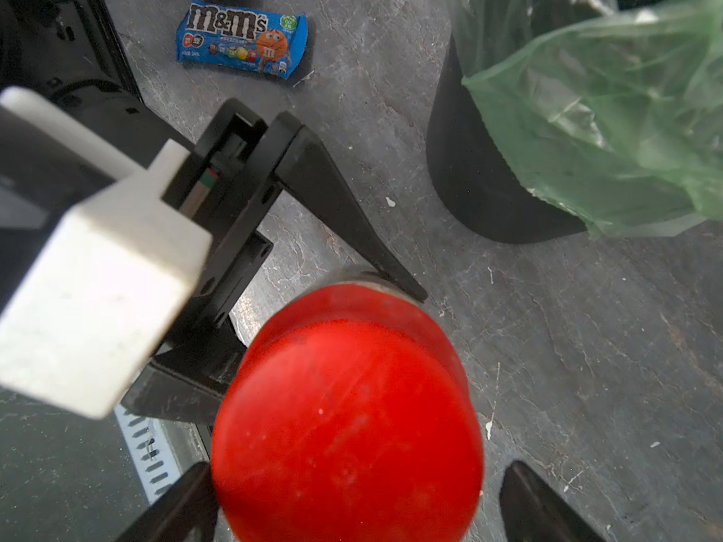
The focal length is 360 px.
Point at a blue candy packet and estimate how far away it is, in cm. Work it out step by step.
Pixel: (252, 41)
Endpoints: (178, 28), (304, 48)
Size in pixels = √((304 − 178)² + (48 − 28)²) = 128 px
Actual size ≈ 12.8 cm
Depth = focal length × actual size / size in pixels = 360 × 12.8 / 128 = 36.0 cm
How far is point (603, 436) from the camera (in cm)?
32.9
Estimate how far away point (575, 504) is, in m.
0.327
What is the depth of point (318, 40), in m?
0.358
